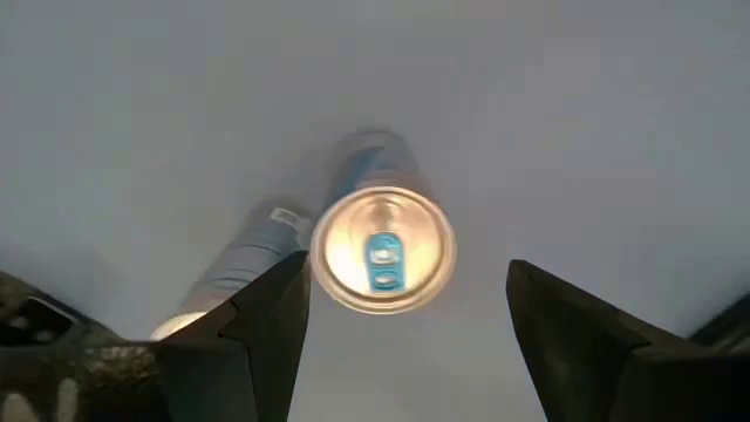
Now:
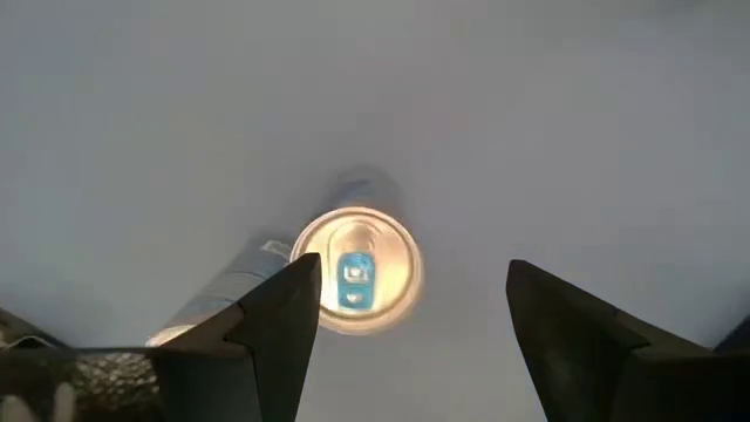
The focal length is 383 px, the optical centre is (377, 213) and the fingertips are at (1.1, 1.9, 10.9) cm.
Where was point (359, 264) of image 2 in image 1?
[387, 246]
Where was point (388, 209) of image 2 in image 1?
[415, 183]
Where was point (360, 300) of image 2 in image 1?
[389, 282]
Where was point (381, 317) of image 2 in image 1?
[408, 298]
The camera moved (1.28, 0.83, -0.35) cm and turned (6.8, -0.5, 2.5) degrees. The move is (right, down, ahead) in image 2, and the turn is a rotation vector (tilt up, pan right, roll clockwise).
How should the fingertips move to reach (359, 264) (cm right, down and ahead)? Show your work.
Match in image 1: (387, 246)
Lens distortion: small
Corrected for the turn = (387, 246) rotated by (-6.8, 0.5, -2.5) degrees = (393, 292)
Parallax in x = 393 - 359 = 34 px
Pixels from centre = 393 - 377 = 16 px
Depth = (focal length · move right - pixels from centre · move ahead) / parallax = (383 · 1.28 - 16 · (-0.35)) / 34 = (490.24 - (-5.6)) / 34 = 495.84 / 34 = 14.6 cm
Right of the camera = (x - centre x) · depth / focal length = (359 - 377) · 14.6 / 383 = -0.7 cm
Down from the camera = (y - centre y) · depth / focal length = (264 - 213) · 14.6 / 383 = 1.9 cm
Offset = (right, down, depth) - fingertips = (-0.7, 1.9, 14.6) - (1.1, 1.9, 10.9) = (-1.8, 0.0, 3.7) cm
Would closing now pinch that exact spot? no
